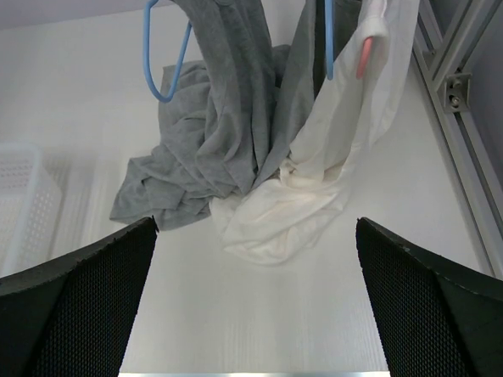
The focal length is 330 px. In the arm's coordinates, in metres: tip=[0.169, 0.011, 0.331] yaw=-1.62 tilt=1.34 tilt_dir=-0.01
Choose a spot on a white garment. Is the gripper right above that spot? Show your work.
White garment: pixel (264, 227)
Where the gripper would land: (291, 300)
Error right in the image ≈ -0.030 m
Error up in the image ≈ 0.086 m
Image right, in the arm's axes = (cos(yaw), sin(yaw)) = (cos(-1.62), sin(-1.62)) = (-0.049, -0.999)
Image up, in the arm's axes = (-sin(yaw), cos(yaw)) = (0.999, -0.049)
Move = error right * image right + error up * image up = -0.030 * (-0.049, -0.999) + 0.086 * (0.999, -0.049) = (0.087, 0.026) m
Target = tip + move = (0.169, 0.011) + (0.087, 0.026) = (0.256, 0.037) m
Length of the move = sqrt(0.087^2 + 0.026^2) = 0.091 m
Lined up (within 0.02 m)? 0.091 >= 0.02, so no
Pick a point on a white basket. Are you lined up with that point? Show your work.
White basket: pixel (20, 224)
Where the gripper would land: (291, 300)
Error right in the image ≈ -0.341 m
Error up in the image ≈ 0.083 m
Image right, in the arm's axes = (cos(yaw), sin(yaw)) = (cos(-1.62), sin(-1.62)) = (-0.049, -0.999)
Image up, in the arm's axes = (-sin(yaw), cos(yaw)) = (0.999, -0.049)
Move = error right * image right + error up * image up = -0.341 * (-0.049, -0.999) + 0.083 * (0.999, -0.049) = (0.100, 0.337) m
Target = tip + move = (0.169, 0.011) + (0.100, 0.337) = (0.269, 0.348) m
Length of the move = sqrt(0.100^2 + 0.337^2) = 0.352 m
Lined up (within 0.02 m)? 0.352 >= 0.02, so no
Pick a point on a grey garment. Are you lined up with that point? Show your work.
Grey garment: pixel (305, 66)
Where the gripper would land: (291, 300)
Error right in the image ≈ 0.032 m
Error up in the image ≈ 0.197 m
Image right, in the arm's axes = (cos(yaw), sin(yaw)) = (cos(-1.62), sin(-1.62)) = (-0.049, -0.999)
Image up, in the arm's axes = (-sin(yaw), cos(yaw)) = (0.999, -0.049)
Move = error right * image right + error up * image up = 0.032 * (-0.049, -0.999) + 0.197 * (0.999, -0.049) = (0.195, -0.042) m
Target = tip + move = (0.169, 0.011) + (0.195, -0.042) = (0.364, -0.031) m
Length of the move = sqrt(0.195^2 + (-0.042)^2) = 0.199 m
Lined up (within 0.02 m)? 0.199 >= 0.02, so no
